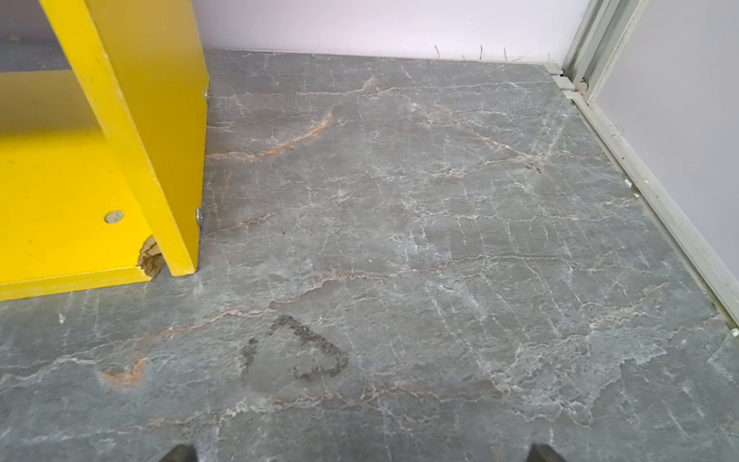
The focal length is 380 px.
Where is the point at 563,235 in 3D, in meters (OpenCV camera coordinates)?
(0.123, 0.003, 0.246)

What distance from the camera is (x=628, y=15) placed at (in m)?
0.382

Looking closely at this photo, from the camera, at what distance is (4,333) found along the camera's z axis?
173 mm

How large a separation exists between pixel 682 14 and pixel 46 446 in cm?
49.8

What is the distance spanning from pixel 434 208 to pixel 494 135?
0.101 m

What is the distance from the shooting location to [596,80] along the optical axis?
1.399 feet

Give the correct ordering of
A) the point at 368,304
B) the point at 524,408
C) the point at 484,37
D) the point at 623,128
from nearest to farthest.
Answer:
the point at 524,408
the point at 368,304
the point at 623,128
the point at 484,37

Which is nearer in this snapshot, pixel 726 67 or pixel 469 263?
pixel 469 263

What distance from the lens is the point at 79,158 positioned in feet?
0.777

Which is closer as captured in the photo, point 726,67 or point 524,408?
point 524,408

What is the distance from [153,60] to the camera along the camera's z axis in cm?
17.3

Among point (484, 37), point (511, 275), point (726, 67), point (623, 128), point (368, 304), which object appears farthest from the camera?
point (484, 37)

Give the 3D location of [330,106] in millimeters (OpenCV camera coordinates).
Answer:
(-33, -96, 321)

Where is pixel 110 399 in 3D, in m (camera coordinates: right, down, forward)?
(-0.112, 0.068, 0.159)

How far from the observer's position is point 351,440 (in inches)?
6.19

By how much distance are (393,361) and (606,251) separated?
15.4cm

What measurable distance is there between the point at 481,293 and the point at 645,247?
0.390 ft

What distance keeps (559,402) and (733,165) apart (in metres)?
0.245

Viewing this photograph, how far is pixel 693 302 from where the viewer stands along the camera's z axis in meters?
0.220

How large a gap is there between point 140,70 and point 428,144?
19.8 cm

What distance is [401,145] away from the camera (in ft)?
0.966

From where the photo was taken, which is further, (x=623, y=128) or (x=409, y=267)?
(x=623, y=128)

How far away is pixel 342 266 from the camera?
21.5 centimetres
